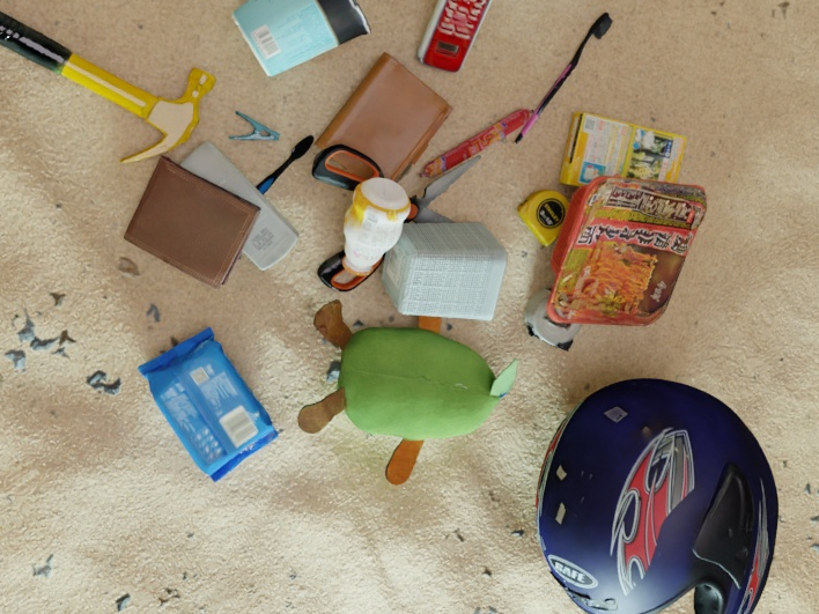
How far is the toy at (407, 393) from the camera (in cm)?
119.6
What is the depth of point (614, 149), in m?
1.246
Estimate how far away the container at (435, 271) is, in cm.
117.6
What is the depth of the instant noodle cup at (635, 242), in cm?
122.3
